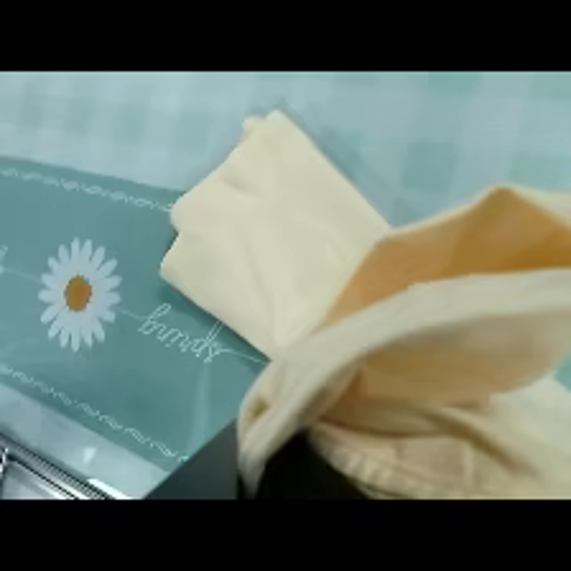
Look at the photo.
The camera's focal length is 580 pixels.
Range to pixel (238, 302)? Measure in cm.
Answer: 51.9
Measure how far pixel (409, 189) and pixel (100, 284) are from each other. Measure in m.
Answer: 0.328
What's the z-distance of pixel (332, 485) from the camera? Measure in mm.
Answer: 139
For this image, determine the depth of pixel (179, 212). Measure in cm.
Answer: 56.1
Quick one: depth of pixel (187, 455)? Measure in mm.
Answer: 543
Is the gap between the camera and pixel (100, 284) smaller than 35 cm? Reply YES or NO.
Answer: NO
